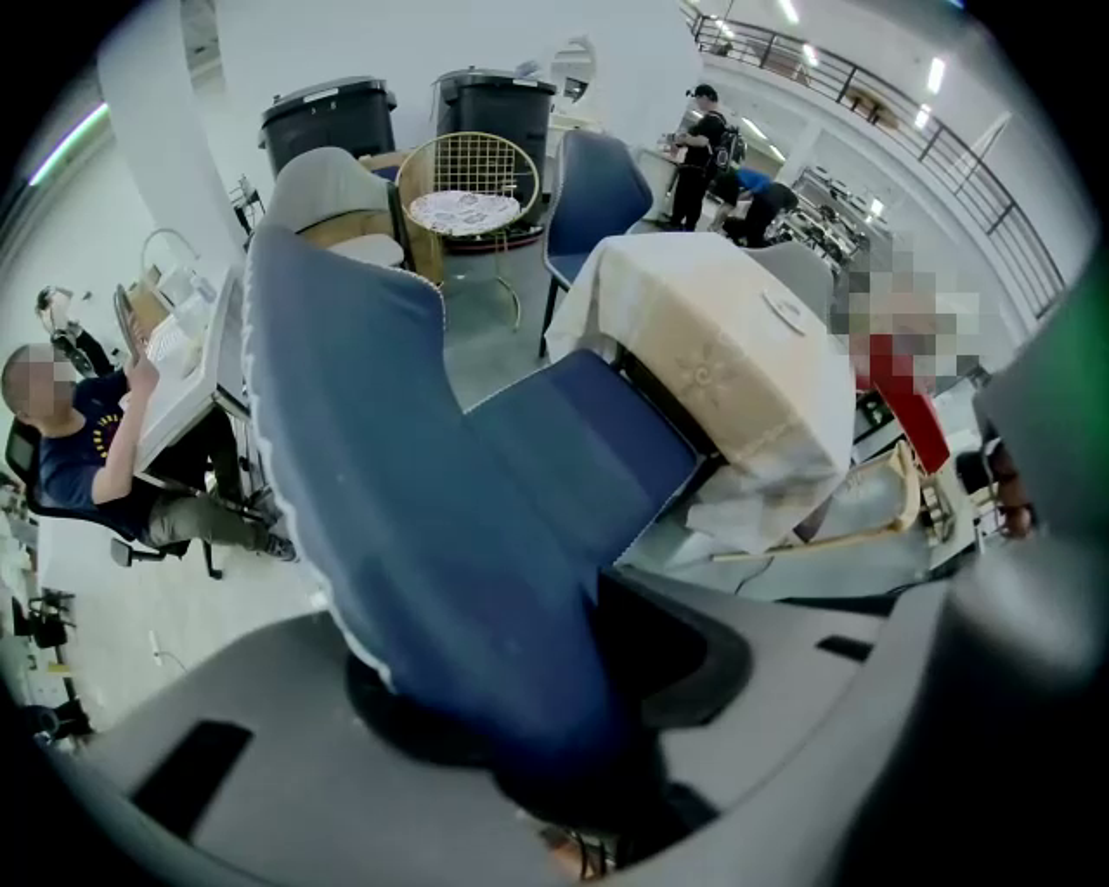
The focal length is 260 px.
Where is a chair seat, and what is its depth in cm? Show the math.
Location: (583, 444)
Opposite edges: (532, 376), (649, 524)
Span in the image = √((649 - 532)² + (524 - 376)²) = 189 px
Physical span ≈ 36.6 cm
Distance from the camera = focal length · physical span / span in the image = 260 · 36.6 / 189 = 50.3 cm
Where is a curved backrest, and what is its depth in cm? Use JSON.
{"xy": [591, 213], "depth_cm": 59.9}
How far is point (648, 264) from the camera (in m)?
0.42
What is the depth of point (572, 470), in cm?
44.6
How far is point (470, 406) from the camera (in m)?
0.99
